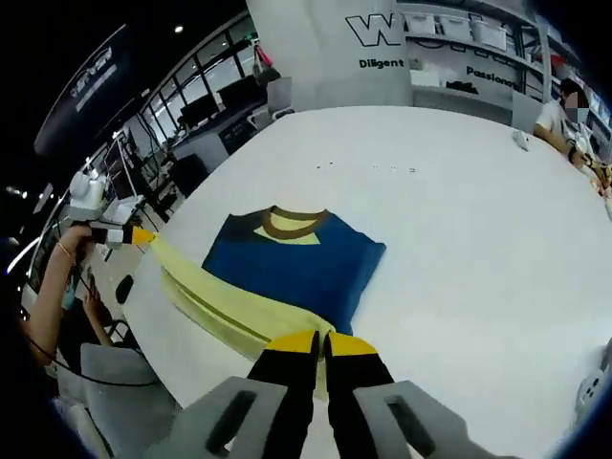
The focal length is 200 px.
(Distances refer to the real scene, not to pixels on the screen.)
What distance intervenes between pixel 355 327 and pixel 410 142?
511 millimetres

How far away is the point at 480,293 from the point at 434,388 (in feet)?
0.465

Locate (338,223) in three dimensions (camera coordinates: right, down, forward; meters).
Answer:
(0.035, -0.028, 0.344)

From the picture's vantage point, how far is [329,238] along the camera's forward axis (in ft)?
1.078

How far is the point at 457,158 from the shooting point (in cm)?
39.5

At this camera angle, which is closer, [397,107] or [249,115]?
[397,107]

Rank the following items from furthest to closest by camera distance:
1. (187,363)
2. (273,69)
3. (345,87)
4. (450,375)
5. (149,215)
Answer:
1. (149,215)
2. (273,69)
3. (345,87)
4. (187,363)
5. (450,375)

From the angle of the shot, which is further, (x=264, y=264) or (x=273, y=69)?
(x=273, y=69)

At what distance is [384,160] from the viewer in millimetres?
446

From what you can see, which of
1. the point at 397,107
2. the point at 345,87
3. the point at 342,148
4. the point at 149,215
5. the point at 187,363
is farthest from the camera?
the point at 149,215

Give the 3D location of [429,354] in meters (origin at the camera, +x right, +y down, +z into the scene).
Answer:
(0.133, 0.136, 0.183)

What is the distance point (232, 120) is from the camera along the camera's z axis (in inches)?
71.90

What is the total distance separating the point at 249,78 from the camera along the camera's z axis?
233.2cm

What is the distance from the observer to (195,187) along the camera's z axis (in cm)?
229.1

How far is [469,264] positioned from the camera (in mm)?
235

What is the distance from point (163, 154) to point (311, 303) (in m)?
5.373

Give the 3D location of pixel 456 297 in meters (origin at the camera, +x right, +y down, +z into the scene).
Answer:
(0.185, 0.077, 0.214)

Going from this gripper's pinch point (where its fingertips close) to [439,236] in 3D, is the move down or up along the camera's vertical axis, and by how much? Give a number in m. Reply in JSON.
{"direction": "up", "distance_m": 0.060}

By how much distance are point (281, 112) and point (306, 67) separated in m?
0.930

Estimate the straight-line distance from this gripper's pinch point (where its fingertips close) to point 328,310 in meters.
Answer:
0.117

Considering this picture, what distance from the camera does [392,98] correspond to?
2.700 ft

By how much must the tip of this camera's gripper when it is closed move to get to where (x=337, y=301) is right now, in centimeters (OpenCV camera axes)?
(1.3, 2.2, 11.5)

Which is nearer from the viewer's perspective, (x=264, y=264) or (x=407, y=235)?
(x=407, y=235)

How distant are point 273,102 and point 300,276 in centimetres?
229.9

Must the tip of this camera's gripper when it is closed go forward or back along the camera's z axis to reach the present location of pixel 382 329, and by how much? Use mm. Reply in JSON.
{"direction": "forward", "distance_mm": 94}

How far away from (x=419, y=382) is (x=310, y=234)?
280mm

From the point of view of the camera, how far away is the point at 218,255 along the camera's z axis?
362 mm
